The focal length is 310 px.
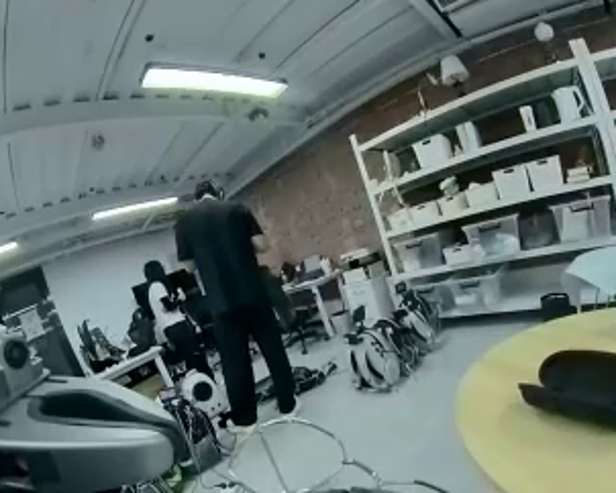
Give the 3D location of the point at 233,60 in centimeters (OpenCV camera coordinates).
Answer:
(-67.0, -167.0, 269.3)

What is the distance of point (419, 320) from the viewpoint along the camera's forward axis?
2.258 metres

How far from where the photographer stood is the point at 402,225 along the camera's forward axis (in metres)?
2.816

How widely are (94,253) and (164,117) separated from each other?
11.224 ft

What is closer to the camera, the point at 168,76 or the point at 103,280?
the point at 168,76

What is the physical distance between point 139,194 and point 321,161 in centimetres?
269.7

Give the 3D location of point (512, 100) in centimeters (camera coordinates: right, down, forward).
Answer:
(164.2, -133.0, 227.5)

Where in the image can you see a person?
[231, 312]

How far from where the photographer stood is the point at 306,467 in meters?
1.297

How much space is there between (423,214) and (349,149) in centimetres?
148.9

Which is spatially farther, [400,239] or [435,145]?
[400,239]

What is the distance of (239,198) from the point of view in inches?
213.27

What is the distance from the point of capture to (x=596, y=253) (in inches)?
44.56

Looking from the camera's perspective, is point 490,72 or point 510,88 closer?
point 510,88

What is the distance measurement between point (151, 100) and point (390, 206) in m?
2.484

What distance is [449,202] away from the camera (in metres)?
2.486

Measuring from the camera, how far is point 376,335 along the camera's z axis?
1.968m

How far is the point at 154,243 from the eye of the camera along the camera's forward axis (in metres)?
5.683
